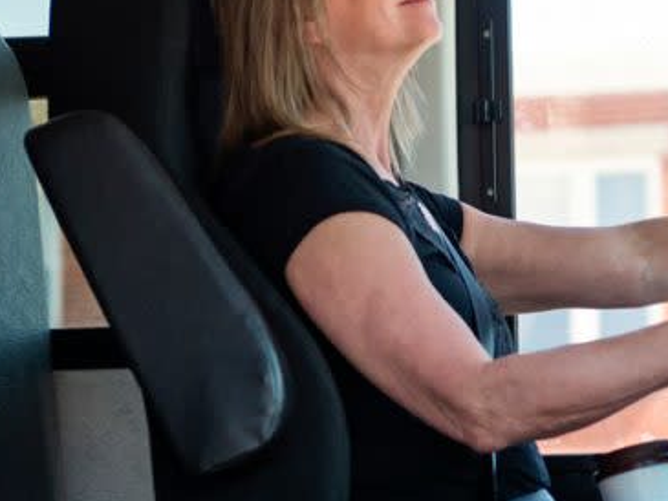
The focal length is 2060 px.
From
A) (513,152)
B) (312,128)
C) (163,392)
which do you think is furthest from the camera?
(513,152)

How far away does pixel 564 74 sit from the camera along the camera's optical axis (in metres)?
2.92

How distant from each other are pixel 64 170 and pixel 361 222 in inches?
12.8

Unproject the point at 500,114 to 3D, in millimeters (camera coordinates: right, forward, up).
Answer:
(232, 2870, 190)

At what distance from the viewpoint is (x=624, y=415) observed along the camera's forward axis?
2.98m

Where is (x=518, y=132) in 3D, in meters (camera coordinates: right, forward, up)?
(0.26, 2.89, 0.17)

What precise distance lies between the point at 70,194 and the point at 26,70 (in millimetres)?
1044

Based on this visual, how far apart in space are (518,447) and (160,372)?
0.53m

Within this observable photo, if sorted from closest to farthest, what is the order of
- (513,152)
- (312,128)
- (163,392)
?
(163,392)
(312,128)
(513,152)

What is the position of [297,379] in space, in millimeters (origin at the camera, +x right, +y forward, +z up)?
(-34, 1967, -122)

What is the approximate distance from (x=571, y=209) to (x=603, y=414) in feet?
5.41

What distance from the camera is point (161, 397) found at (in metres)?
1.93

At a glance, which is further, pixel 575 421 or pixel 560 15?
pixel 560 15

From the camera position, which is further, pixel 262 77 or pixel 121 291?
pixel 262 77

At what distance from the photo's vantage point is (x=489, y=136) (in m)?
2.87

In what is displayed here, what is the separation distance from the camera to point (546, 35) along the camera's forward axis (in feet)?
9.51

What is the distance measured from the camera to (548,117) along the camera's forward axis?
2876mm

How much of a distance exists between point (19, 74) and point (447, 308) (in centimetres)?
81

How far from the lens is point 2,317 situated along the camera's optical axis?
2497 millimetres

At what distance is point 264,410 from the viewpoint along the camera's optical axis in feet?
6.32

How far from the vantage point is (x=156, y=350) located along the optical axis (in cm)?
194

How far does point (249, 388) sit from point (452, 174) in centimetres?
96

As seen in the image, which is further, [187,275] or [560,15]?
[560,15]
